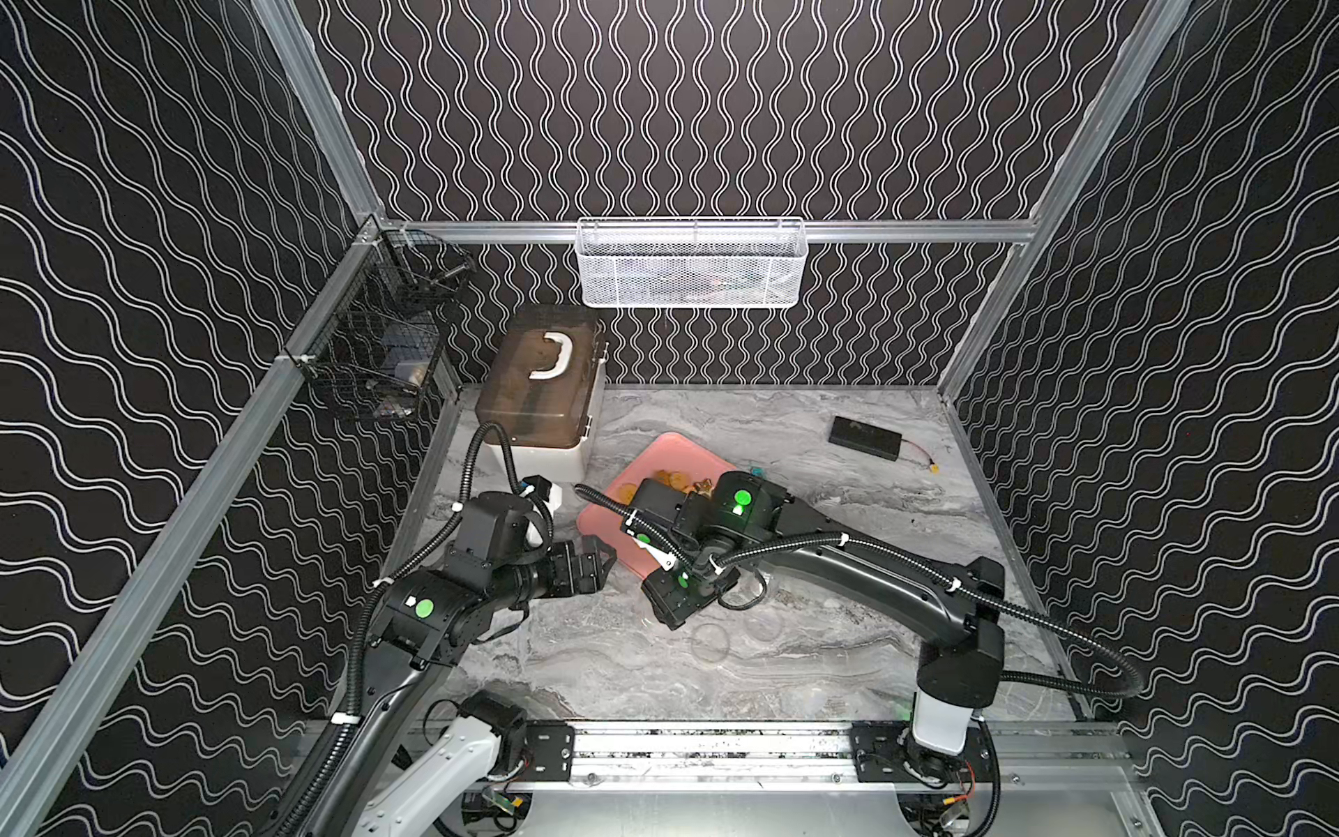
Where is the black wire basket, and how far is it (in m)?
(373, 338), 0.956 m
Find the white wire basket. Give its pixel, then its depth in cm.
(665, 257), 60.8 cm
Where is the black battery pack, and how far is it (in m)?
(851, 434), 1.120 m
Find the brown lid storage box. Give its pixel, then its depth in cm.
(544, 379), 96.3 cm
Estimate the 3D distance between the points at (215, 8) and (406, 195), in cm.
31.0
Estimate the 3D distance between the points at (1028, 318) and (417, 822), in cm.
121.6
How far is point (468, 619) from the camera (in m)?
0.469
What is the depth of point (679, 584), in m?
0.581
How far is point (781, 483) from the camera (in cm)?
105.9
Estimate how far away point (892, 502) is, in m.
1.037
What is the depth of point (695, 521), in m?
0.517
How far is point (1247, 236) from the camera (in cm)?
60.0
